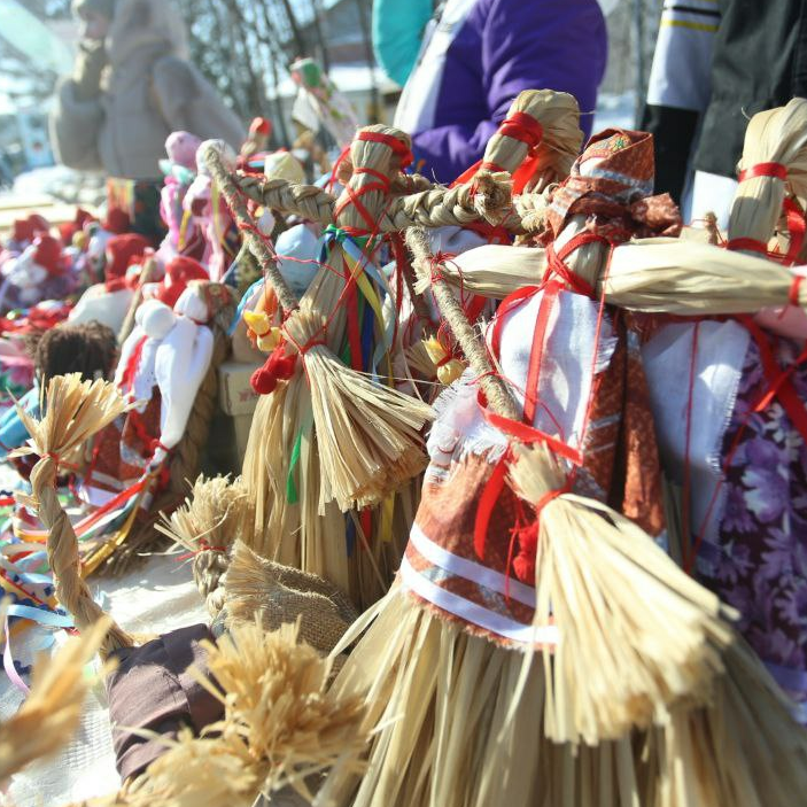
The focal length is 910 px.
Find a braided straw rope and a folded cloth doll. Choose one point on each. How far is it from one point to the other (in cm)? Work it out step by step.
Braided straw rope: pixel (55, 448), depth ≈ 46.2 cm
Folded cloth doll: pixel (180, 201), depth ≈ 92.4 cm
Difference in the image plane ≈ 23.3 cm
Depth difference = 92.4 − 46.2 = 46.2 cm
Straight-line distance = √(difference in the image plane² + depth difference²) = √(23.3² + 46.2²) = 51.7 cm
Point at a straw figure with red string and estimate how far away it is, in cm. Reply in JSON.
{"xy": [780, 418], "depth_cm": 35.2}
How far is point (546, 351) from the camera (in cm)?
39.0
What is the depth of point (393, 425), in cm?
46.7
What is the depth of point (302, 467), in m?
0.512
